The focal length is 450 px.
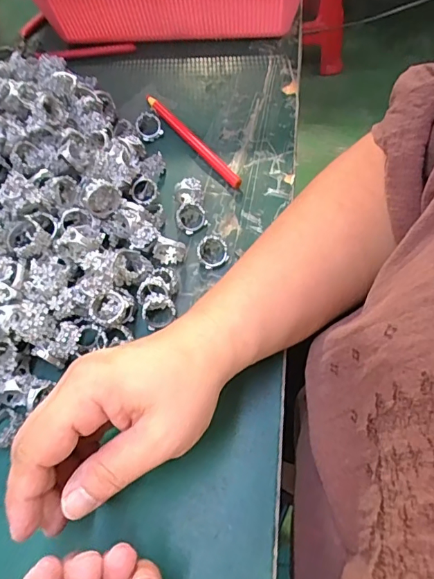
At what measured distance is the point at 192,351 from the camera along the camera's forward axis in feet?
0.757

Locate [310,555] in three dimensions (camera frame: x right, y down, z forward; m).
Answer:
(0.061, 0.171, 0.307)

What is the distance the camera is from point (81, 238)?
29.0 cm

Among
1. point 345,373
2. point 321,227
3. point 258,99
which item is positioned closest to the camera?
point 345,373

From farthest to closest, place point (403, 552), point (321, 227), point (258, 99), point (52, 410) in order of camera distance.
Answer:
1. point (258, 99)
2. point (321, 227)
3. point (52, 410)
4. point (403, 552)

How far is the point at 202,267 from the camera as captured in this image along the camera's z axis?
330 millimetres

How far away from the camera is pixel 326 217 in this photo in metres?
0.281

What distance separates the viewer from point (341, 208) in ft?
0.926

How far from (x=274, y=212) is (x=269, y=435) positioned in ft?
0.543

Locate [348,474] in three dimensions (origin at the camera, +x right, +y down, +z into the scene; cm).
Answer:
(7.2, 10.0, 25.4)

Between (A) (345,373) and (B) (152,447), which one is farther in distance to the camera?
(A) (345,373)

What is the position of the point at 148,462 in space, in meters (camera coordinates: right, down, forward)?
(-0.031, 0.078, 0.213)

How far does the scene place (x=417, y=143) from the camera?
0.831 feet

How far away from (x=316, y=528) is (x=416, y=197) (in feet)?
0.715

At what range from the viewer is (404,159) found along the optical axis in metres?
0.258

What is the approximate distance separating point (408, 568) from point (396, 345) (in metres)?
0.083

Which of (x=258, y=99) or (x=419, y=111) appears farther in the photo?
(x=258, y=99)

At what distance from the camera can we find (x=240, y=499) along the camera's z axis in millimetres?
261

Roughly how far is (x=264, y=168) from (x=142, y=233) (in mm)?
124

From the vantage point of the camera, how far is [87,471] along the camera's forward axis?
0.711 ft

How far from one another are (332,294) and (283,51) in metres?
0.294

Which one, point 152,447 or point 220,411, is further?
point 220,411

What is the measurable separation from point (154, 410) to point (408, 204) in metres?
0.186
